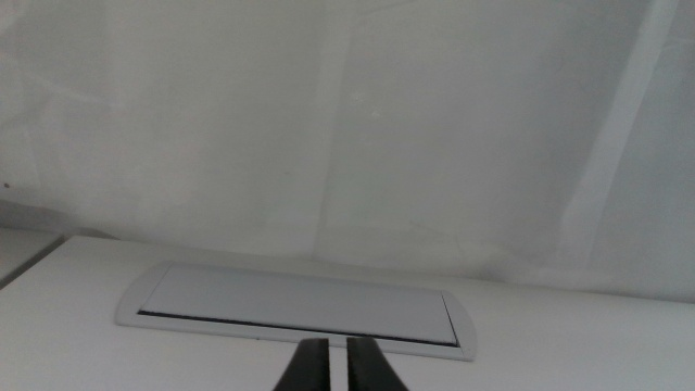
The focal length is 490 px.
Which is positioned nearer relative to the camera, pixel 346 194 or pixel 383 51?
pixel 383 51

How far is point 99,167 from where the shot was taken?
54.0cm

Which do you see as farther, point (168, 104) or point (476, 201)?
point (476, 201)

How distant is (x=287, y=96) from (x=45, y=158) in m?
0.28

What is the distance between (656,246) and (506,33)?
0.32 metres

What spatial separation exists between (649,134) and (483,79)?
0.20m

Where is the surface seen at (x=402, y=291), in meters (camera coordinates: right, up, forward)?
(0.061, -0.104, 0.538)

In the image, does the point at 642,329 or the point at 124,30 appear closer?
the point at 124,30

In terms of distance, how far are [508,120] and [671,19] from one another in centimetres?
17.7

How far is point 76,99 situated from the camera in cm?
50.7

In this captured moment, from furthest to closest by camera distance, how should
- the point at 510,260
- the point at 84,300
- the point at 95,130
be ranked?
the point at 510,260
the point at 95,130
the point at 84,300

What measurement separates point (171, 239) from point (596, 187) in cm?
49.6

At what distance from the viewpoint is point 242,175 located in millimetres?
540

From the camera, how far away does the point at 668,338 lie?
0.52m

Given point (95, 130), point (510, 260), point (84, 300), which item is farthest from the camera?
point (510, 260)

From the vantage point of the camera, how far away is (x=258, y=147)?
0.53 metres

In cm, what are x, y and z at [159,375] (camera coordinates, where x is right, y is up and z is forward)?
(-14.4, -13.8, 38.1)

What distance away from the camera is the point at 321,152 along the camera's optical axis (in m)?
0.53

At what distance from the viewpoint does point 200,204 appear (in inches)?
21.93

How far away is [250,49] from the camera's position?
18.94 inches

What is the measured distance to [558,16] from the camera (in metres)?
0.48

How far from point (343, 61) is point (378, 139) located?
0.295 feet

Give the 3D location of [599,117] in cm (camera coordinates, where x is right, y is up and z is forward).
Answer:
(27.4, 8.5, 53.4)
